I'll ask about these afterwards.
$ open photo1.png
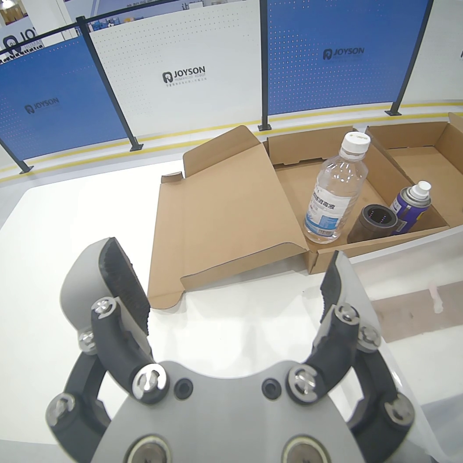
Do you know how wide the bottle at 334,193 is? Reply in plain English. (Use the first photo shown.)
Around 62 mm, I'd say.
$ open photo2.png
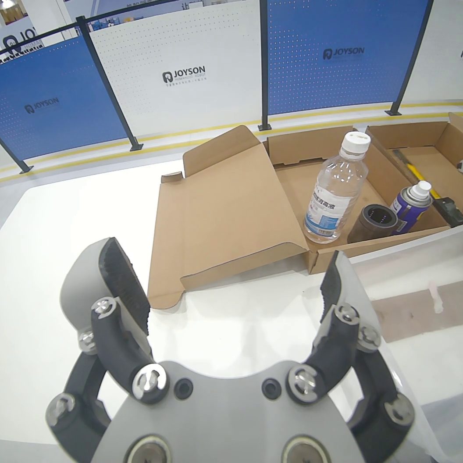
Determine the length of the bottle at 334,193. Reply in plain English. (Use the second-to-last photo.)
It's about 182 mm long.
